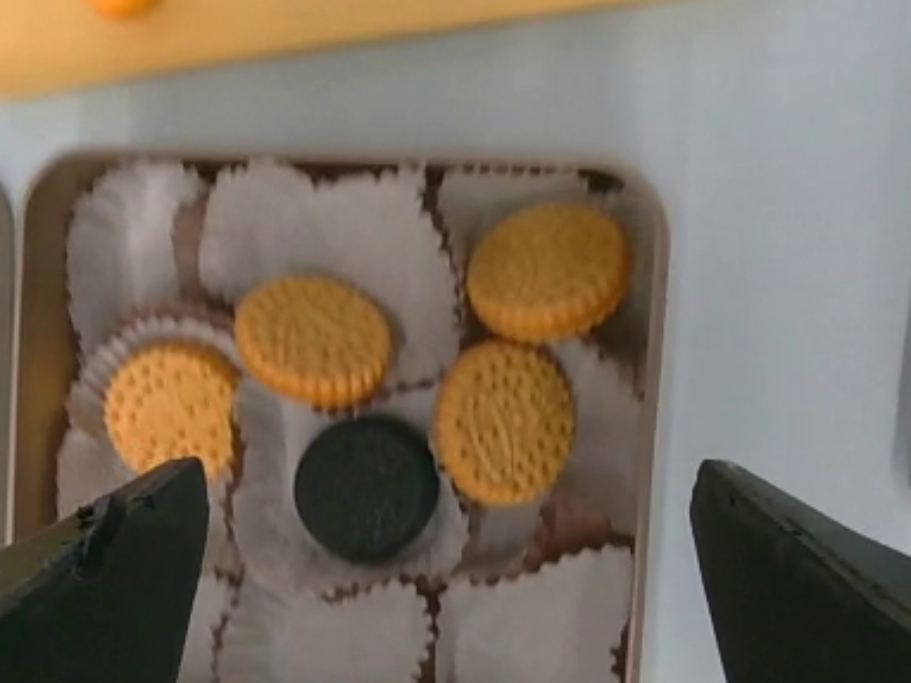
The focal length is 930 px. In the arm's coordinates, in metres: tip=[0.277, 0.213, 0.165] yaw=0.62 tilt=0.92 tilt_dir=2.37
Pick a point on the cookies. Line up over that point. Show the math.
Cookies: at (505, 415)
Where the gripper would land: (552, 441)
Gap right in the picture ≈ -0.013 m
Gap up in the picture ≈ 0.008 m
Picture right, in the arm's axes = (cos(yaw), sin(yaw)) = (cos(0.62), sin(0.62)) = (0.814, 0.581)
Picture up, in the arm's axes = (-sin(yaw), cos(yaw)) = (-0.581, 0.814)
Move = gap right * picture right + gap up * picture up = -0.013 * (0.814, 0.581) + 0.008 * (-0.581, 0.814) = (-0.015, -0.001) m
Goal = tip + move = (0.277, 0.213) + (-0.015, -0.001) = (0.262, 0.212) m
Distance to move = sqrt((-0.015)^2 + (-0.001)^2) = 0.015 m
Already lined up (within 0.02 m)? 0.015 < 0.02, so yes
